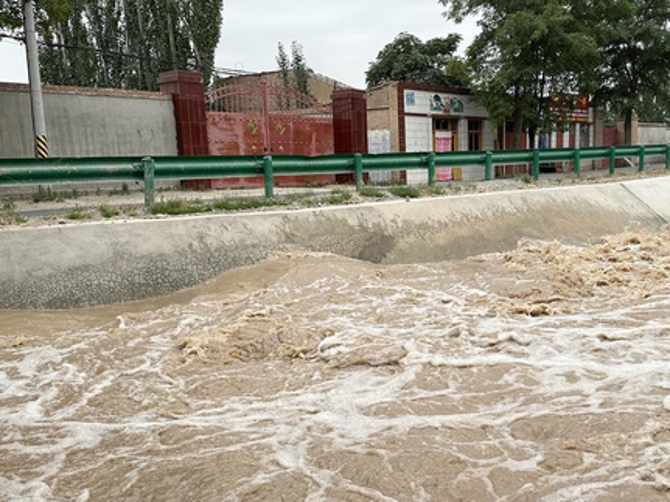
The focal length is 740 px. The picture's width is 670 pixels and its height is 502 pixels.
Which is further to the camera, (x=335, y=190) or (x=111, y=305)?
(x=335, y=190)

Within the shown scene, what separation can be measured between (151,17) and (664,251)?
3252cm

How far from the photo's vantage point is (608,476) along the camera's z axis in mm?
3615

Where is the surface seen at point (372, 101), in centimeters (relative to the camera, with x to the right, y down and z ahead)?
(146, -562, 2864)

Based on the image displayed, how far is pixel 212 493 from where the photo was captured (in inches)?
147

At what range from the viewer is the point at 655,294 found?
26.5 feet

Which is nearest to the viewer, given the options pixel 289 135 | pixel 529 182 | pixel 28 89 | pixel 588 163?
pixel 529 182

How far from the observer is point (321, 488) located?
3737 millimetres

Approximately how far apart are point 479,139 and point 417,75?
11850 millimetres

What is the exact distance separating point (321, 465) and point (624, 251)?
26.7 feet

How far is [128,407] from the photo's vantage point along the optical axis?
517 cm

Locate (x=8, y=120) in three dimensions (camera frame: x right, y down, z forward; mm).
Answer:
(-7815, -3084, 18743)

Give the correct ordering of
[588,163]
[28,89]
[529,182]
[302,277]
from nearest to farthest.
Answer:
[302,277] → [529,182] → [28,89] → [588,163]

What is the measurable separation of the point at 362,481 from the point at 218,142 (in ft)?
62.1

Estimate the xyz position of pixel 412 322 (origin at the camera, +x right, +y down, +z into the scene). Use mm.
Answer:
(771, 709, 7206)

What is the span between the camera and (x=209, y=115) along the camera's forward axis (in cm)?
2180

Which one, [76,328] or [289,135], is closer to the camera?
[76,328]

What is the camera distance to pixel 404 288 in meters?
8.73

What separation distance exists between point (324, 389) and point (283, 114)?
17.8 meters

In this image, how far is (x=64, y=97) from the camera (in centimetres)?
1970

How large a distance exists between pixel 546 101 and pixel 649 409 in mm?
26967

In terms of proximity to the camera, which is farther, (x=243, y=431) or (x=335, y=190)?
(x=335, y=190)

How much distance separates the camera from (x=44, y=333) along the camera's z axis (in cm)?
707
